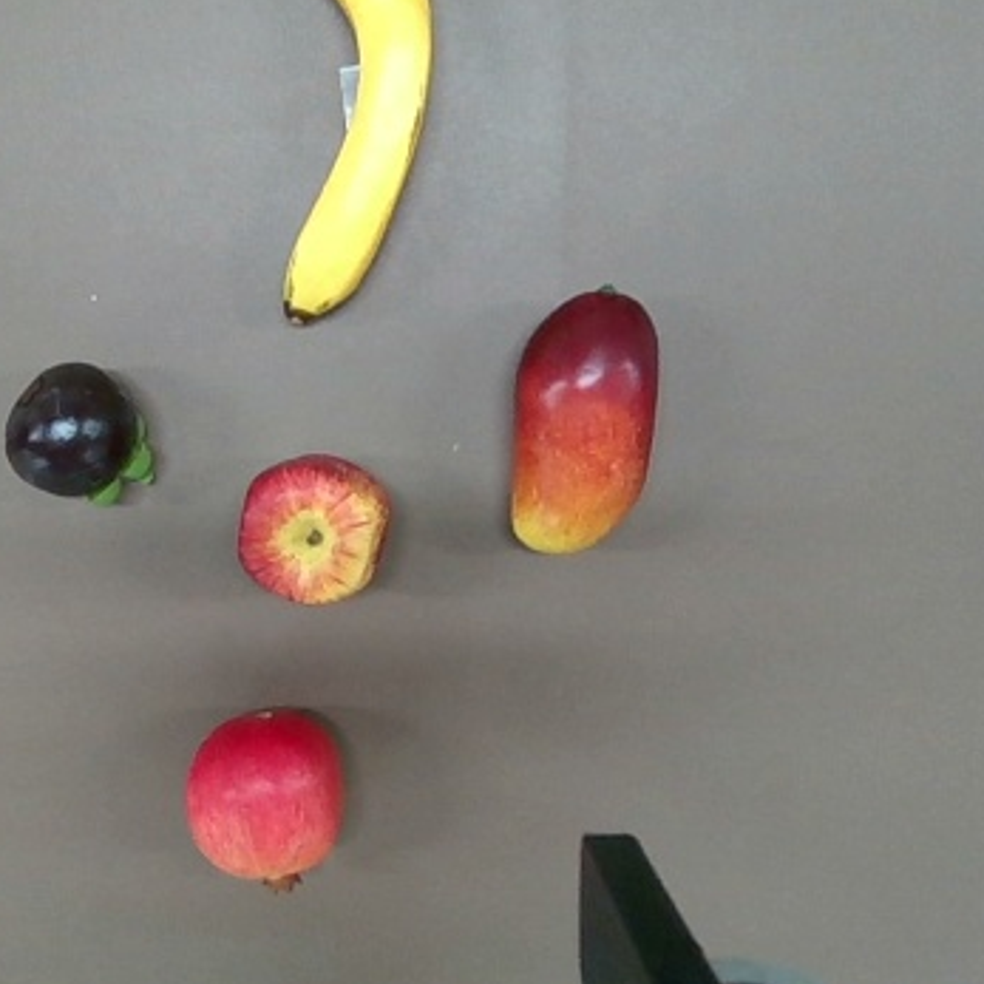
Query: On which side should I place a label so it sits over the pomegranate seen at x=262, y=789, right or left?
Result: left
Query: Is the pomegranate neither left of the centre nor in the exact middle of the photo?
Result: no
